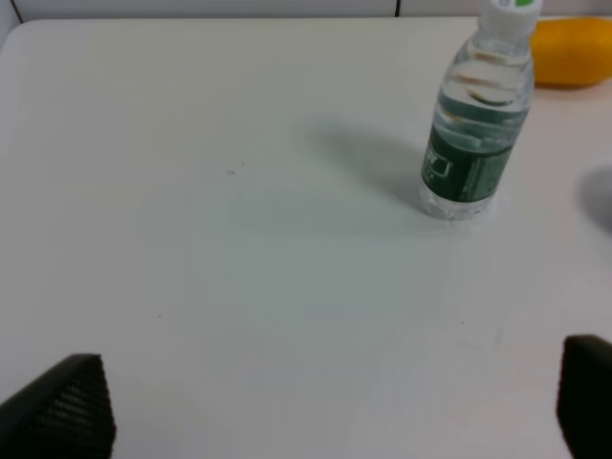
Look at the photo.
range to pixel (431, 404) - 343 mm
measured depth of pixel (182, 414) - 339 mm
pixel (24, 285) observed depth - 397 mm
more remote of pixel (317, 17) and pixel (498, 64) - pixel (317, 17)
pixel (182, 414) to pixel (431, 404) dist - 145 mm
pixel (58, 257) distance from lens - 412 mm
pixel (392, 350) depth value - 367 mm
